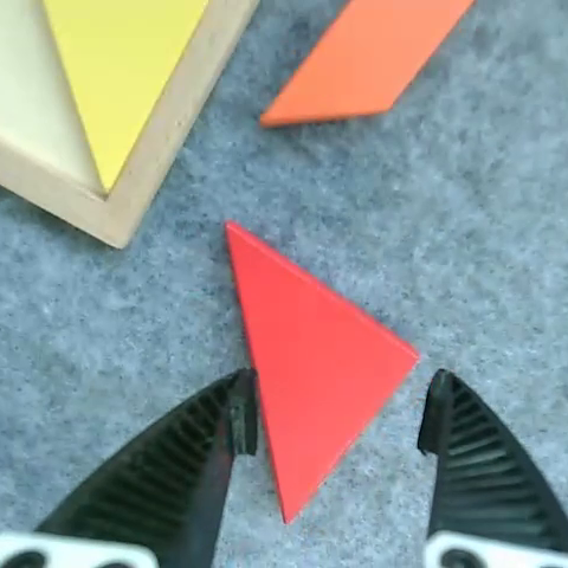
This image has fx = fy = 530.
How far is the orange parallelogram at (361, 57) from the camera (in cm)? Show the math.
True size ≈ 2.5 cm
Endpoints: (327, 30), (403, 90)
Apparent size = √((403 − 327)² + (90 − 30)²) = 97 px
Distance = focal length × true size / apparent size = 530 × 2.5 / 97 = 13.7 cm
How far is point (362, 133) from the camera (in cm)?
15.1
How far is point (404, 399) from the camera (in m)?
0.17
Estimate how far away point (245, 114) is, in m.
0.15
